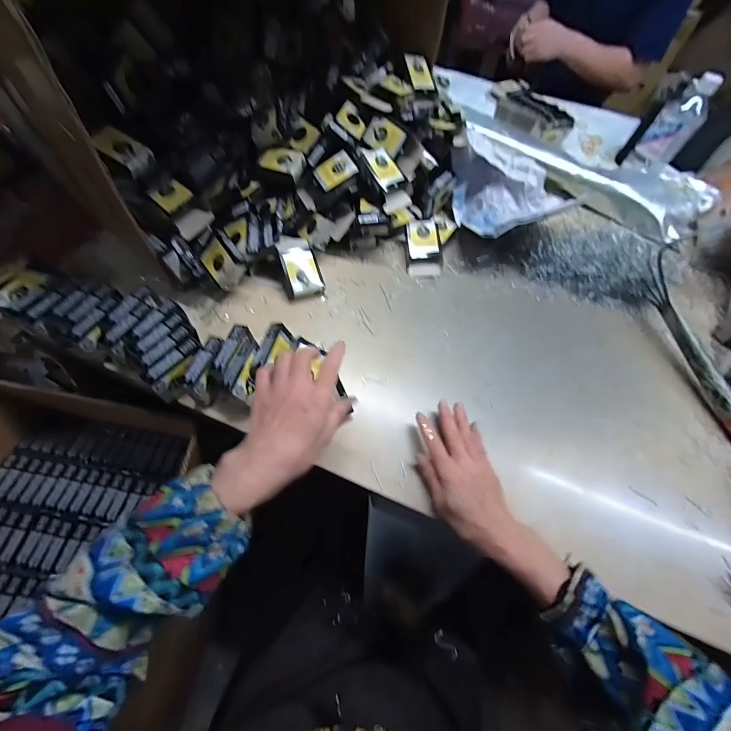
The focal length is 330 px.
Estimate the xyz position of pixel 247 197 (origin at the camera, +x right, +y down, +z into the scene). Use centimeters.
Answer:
(-18.2, -25.9, 50.1)

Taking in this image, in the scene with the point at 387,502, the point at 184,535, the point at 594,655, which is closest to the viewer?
the point at 184,535

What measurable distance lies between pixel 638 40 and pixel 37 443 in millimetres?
1626

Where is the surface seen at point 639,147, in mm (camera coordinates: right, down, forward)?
(594, -473, 706)

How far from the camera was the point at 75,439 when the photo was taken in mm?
537

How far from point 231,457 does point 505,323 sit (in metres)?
0.433

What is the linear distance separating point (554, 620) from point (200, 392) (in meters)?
0.424

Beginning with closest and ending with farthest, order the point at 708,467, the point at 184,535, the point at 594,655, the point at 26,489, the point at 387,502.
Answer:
1. the point at 184,535
2. the point at 594,655
3. the point at 387,502
4. the point at 708,467
5. the point at 26,489

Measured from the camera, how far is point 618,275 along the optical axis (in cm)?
54.1

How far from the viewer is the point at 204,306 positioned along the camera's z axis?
501 mm

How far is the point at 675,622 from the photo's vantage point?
34.5 centimetres

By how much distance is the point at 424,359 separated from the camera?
0.474m

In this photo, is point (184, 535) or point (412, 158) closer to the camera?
point (184, 535)

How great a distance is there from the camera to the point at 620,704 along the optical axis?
25.5 centimetres

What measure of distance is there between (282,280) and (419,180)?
323mm

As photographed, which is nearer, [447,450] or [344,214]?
[447,450]

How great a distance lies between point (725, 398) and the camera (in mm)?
451

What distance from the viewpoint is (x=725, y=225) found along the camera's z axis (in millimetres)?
584

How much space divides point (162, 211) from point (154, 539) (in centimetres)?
42.5

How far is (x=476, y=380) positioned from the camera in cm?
46.3

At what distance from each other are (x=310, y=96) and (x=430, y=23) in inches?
9.67

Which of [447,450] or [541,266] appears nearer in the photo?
[447,450]

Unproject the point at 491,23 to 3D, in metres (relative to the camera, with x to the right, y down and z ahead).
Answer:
(0.641, -1.743, 1.657)
